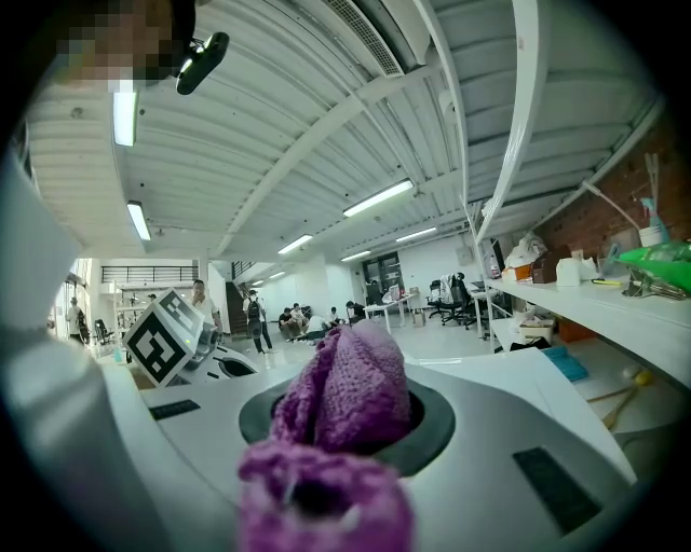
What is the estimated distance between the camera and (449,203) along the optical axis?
3.520 m

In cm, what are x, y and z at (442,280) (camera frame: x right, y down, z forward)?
(236.5, 8.0, 385.1)

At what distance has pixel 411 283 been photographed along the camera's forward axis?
5001mm

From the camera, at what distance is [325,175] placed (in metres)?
2.204

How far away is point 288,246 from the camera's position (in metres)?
3.638

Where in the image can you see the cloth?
(348, 397)

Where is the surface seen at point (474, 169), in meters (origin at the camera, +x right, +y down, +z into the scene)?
(0.914, -0.796, 0.886)

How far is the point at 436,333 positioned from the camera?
319.3 cm

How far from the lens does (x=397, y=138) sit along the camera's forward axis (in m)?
1.650

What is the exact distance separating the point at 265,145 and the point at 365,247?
154.25 inches

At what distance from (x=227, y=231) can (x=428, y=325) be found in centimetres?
531.4

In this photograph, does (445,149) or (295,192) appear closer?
(445,149)

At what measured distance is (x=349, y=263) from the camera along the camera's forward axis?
5181 mm

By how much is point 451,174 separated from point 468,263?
3161 millimetres

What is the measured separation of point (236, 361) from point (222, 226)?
388.2cm

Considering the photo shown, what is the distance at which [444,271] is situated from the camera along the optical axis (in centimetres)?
467.2

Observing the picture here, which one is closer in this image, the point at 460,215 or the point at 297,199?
the point at 297,199

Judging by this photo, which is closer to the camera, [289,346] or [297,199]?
[297,199]
